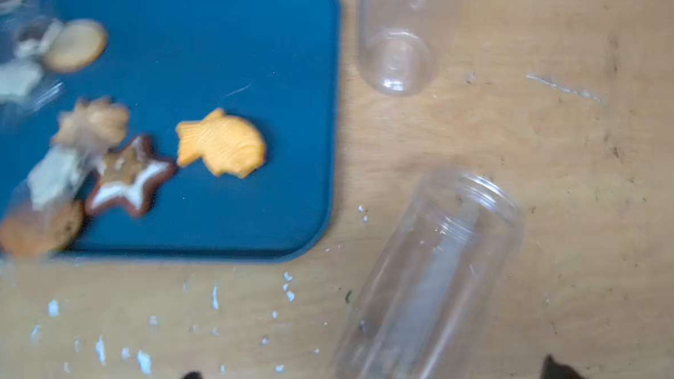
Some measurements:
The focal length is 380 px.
64 mm of clearance, enough for the pale cookie at x=79, y=44? yes
The blue tray at x=222, y=37 from the yellow fish at x=222, y=139, distance? approx 94 mm
Which is further into the scene, the blue tray at x=222, y=37 or the yellow fish at x=222, y=139? I'd go with the blue tray.
